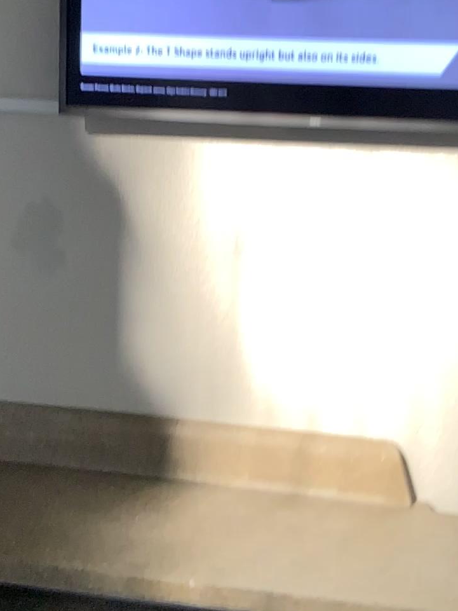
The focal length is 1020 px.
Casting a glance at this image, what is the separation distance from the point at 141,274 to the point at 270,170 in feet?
1.40

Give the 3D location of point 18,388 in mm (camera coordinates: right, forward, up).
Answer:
(-568, 2750, -225)

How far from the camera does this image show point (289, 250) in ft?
8.40

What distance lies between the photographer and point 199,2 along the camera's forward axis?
2356mm

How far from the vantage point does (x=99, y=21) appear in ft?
7.87

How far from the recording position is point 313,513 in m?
2.51

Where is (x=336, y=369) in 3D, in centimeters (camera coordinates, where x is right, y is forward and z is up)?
(27, 261, -16)

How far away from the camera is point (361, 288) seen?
2556mm

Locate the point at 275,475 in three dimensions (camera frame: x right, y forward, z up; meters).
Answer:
(0.12, 2.64, -0.43)

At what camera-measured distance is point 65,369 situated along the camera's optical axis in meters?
2.72

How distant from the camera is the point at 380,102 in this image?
2.35m

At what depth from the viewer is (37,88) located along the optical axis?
253 centimetres

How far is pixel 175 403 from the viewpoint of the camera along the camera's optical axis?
2701 millimetres
